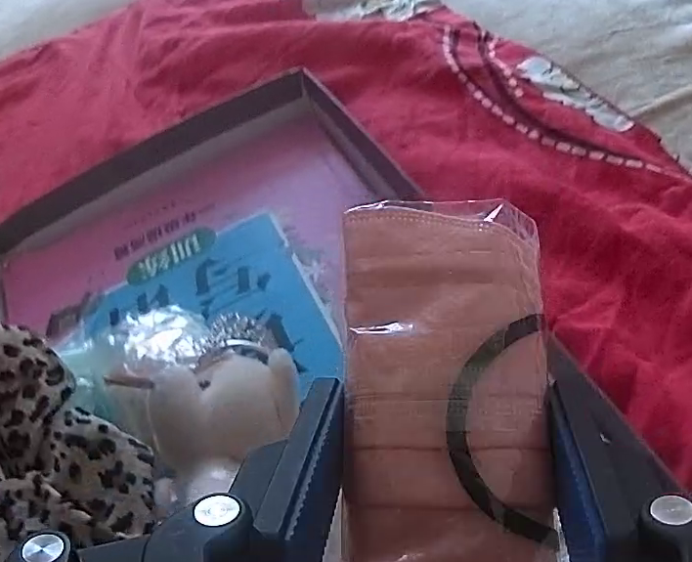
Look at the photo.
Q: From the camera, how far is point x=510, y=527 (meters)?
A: about 0.099 m
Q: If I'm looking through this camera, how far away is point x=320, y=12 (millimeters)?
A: about 471 mm
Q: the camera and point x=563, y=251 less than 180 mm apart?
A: no
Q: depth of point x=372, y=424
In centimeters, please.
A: about 10.8 cm
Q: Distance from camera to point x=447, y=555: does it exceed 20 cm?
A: no
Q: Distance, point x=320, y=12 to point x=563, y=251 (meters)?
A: about 0.332 m
